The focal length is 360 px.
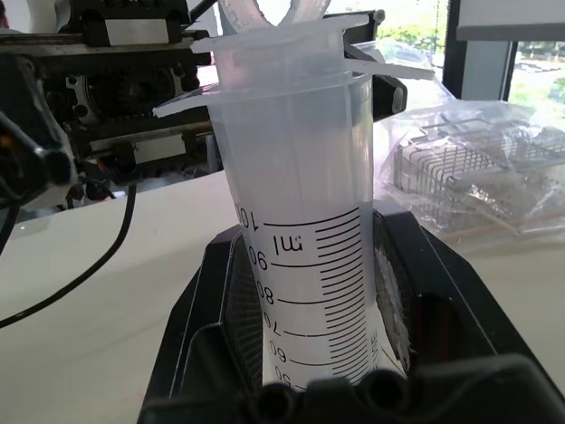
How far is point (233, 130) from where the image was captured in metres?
0.074

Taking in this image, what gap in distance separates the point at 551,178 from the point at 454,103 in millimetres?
153

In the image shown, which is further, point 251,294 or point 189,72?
point 189,72

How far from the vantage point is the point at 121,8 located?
0.340 ft

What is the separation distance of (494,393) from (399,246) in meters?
0.029

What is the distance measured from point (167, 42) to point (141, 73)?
1.3 cm

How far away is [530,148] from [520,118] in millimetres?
55

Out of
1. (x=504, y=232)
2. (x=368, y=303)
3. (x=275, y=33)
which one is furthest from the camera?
(x=504, y=232)

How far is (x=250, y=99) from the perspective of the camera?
70mm

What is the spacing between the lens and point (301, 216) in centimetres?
7.6

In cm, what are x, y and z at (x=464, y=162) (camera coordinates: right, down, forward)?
(20.1, -5.5, 39.6)

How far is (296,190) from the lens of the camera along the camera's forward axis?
74 mm

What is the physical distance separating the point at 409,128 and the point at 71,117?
1.483 ft

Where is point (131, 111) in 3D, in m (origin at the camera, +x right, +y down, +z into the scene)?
(-0.046, -0.031, 0.108)

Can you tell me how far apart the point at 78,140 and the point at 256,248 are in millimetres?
63

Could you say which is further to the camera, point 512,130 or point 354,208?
point 512,130

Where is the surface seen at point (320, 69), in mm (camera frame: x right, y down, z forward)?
(7, -28, 69)

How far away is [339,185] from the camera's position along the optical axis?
76 millimetres

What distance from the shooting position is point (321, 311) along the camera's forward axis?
0.088 meters

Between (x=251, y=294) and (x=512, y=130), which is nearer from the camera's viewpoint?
(x=251, y=294)

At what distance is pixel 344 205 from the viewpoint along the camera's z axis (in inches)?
3.07

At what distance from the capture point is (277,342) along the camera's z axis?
0.312 feet

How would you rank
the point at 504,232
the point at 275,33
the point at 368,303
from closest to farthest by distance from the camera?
1. the point at 275,33
2. the point at 368,303
3. the point at 504,232
